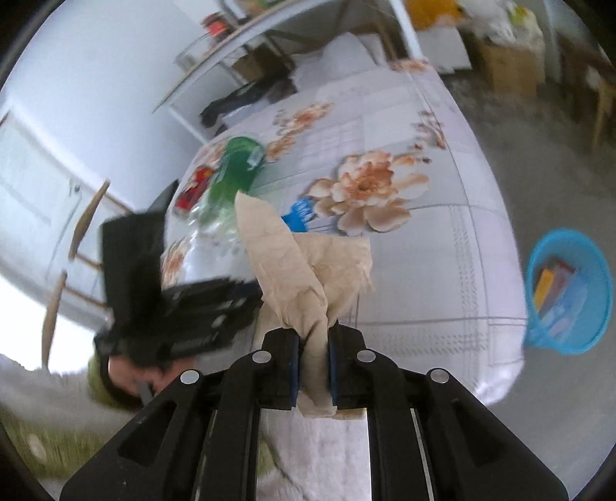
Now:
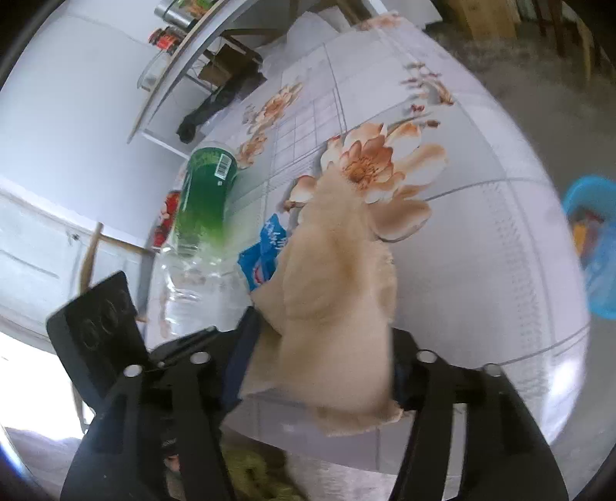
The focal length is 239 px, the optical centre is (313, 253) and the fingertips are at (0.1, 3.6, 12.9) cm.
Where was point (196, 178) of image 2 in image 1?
[232, 159]
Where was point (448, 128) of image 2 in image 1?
[436, 165]
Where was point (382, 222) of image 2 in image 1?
[376, 218]
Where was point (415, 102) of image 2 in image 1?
[417, 142]
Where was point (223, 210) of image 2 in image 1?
[248, 191]
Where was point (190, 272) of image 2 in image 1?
[211, 234]
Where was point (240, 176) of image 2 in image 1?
[266, 168]
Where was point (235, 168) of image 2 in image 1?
[263, 160]
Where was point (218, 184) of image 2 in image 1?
[248, 169]
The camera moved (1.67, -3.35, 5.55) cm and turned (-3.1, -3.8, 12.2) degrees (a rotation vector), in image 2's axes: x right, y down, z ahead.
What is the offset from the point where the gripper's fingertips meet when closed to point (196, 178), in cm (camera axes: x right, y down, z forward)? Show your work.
Same point in image 1: (232, 159)
Lens distortion: too large to triangulate
Depth ≈ 24.1 cm
Right of the camera ≈ -13.5 cm
Down from the camera ≈ -8.7 cm
Offset = (right, down, depth) − fingertips = (-13.5, -8.7, 24.1) − (0.1, 3.6, 12.9) = (-13.6, -12.3, 11.2) cm
Is that point where the fingertips would close? no
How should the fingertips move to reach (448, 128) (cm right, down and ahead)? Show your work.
Same point in image 1: (436, 165)
Lens distortion: too large to triangulate
Depth ≈ 12.5 cm
Right of the camera ≈ 9.1 cm
Down from the camera ≈ -8.4 cm
Offset = (right, down, depth) − fingertips = (9.1, -8.4, 12.5) − (0.1, 3.6, 12.9) = (9.0, -12.0, -0.4) cm
Is that point where the fingertips would close? no
